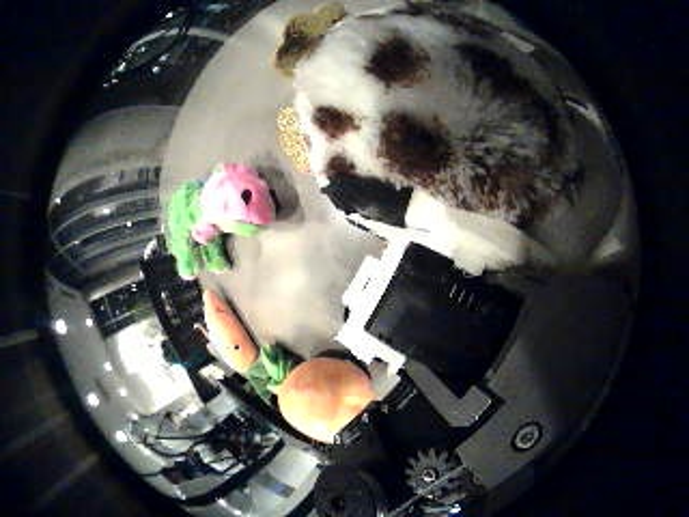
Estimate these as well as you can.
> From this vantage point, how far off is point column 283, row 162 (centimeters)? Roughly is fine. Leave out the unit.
13
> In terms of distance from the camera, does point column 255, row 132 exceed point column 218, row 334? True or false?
False.
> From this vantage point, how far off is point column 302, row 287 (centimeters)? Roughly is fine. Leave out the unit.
16
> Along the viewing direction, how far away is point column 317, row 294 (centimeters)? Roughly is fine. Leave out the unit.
15
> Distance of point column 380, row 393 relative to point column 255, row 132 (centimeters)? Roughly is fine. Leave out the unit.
33
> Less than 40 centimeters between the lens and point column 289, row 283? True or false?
True.
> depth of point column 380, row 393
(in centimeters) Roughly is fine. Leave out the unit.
15
